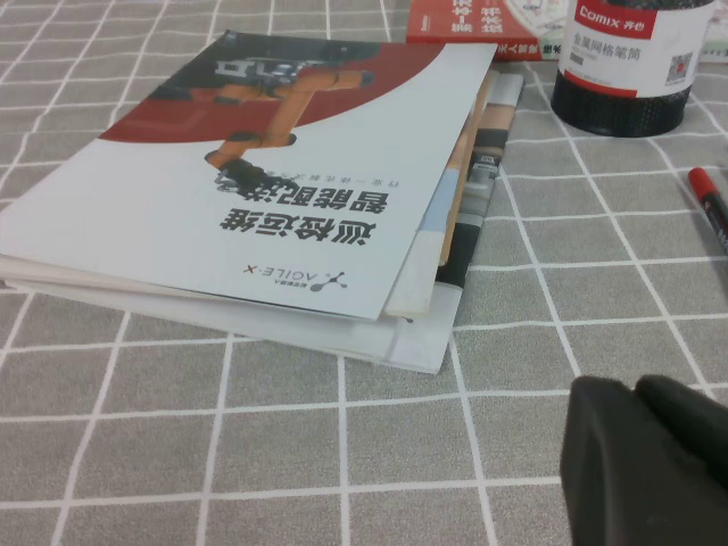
Point <65, 159> or point <80, 251>, which one's closer? Answer: point <80, 251>
I want to know how far point <130, 215> is from point <71, 287>. I need it in cm. Answer: 4.9
Could you estimate how far point <428, 83> is from the camera, in cm? Answer: 44.9
what depth is point <322, 79> at
I need it in cm. Answer: 46.7
How far away does point <130, 215> sit from the point where this was shot, in cm? Answer: 35.4
Camera distance of point <71, 287>, in cm? Answer: 32.6
Compute the depth of point <531, 291> in camera coordinates. I need it in cm. Answer: 31.8
